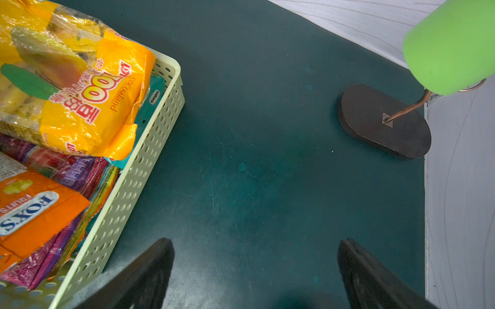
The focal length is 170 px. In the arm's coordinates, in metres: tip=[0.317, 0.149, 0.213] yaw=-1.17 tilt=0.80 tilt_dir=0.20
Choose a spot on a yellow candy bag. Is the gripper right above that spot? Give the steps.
Yellow candy bag: at (76, 72)
Where the gripper would land: (229, 225)
Offset right in the image ≈ -0.180 m
Offset up in the image ≈ 0.150 m
Image right, in the arm's axes = (cos(yaw), sin(yaw)) = (cos(-1.17), sin(-1.17)) = (0.390, -0.921)
Image up, in the arm's axes = (-sin(yaw), cos(yaw)) = (0.921, 0.390)
Move = offset right × image right + offset up × image up = -0.180 × (0.390, -0.921) + 0.150 × (0.921, 0.390) = (0.068, 0.224) m
Target = tip + move = (0.317, 0.149) + (0.068, 0.224) = (0.385, 0.373) m
Length of the move = √(0.068² + 0.224²) = 0.234 m
Lined up (within 0.02 m)? 0.234 ≥ 0.02, so no
